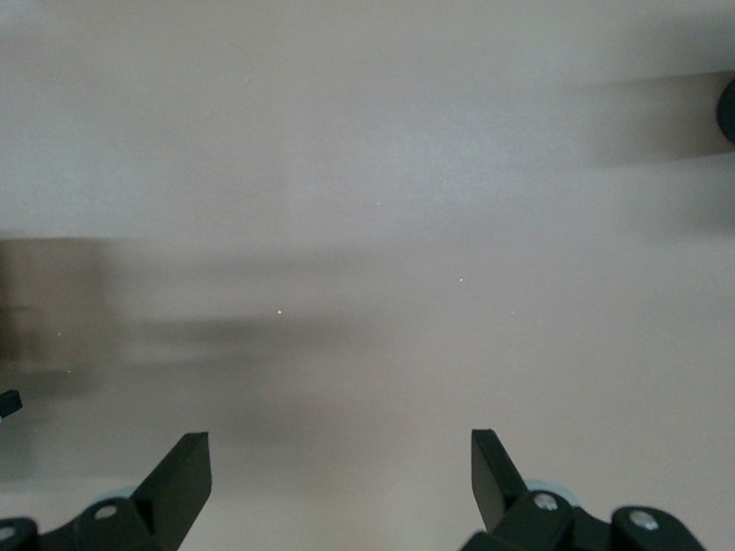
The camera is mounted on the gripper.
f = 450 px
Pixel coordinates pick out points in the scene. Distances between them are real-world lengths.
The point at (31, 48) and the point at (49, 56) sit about 2 cm from each other.
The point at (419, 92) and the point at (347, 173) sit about 13 cm from each other.
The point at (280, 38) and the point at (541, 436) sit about 63 cm from each other.
